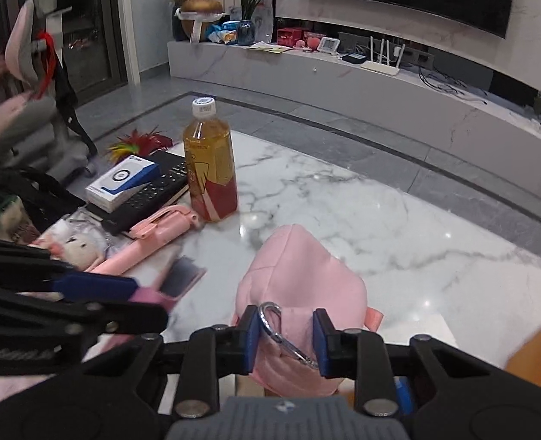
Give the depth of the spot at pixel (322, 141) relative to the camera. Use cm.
Estimated at 148 cm.
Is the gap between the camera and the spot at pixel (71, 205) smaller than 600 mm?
No
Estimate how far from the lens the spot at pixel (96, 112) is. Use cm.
Roughly 189 cm from the viewpoint.
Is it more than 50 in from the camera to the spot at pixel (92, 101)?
Yes
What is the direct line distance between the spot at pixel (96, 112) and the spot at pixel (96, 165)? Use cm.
About 82 cm, straight-line.
